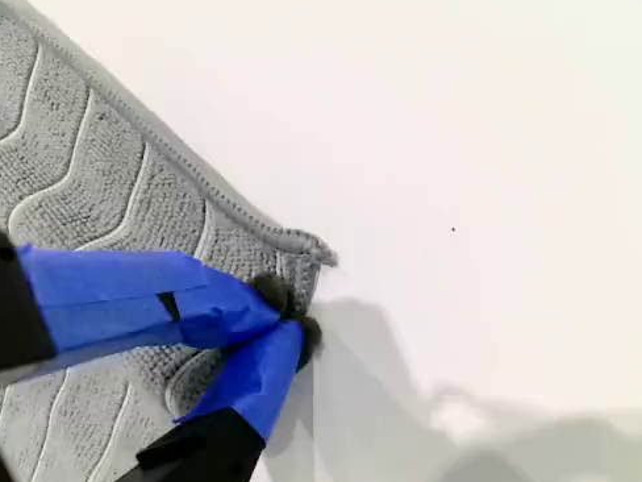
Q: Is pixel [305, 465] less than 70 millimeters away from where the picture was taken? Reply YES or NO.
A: NO
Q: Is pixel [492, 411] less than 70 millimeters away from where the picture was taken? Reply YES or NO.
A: NO
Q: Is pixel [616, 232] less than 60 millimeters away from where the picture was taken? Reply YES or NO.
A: NO
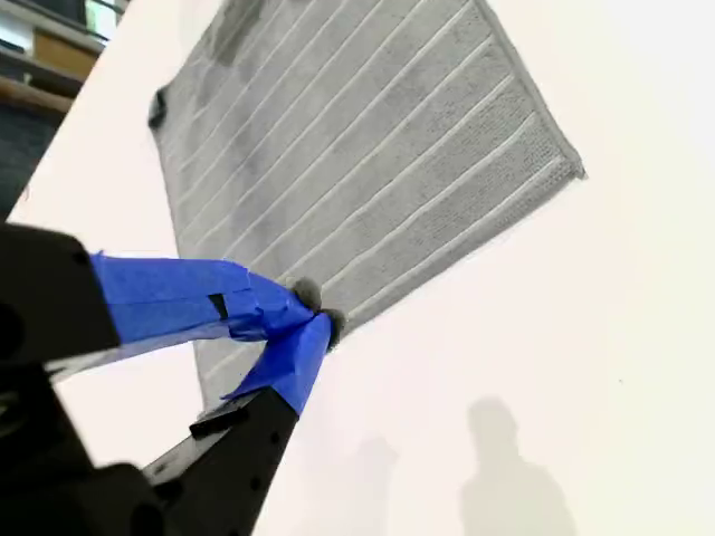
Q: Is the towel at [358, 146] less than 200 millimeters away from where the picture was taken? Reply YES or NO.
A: NO
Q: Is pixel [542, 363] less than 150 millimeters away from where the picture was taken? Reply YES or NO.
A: NO
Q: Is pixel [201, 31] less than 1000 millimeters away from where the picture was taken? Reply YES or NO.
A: YES
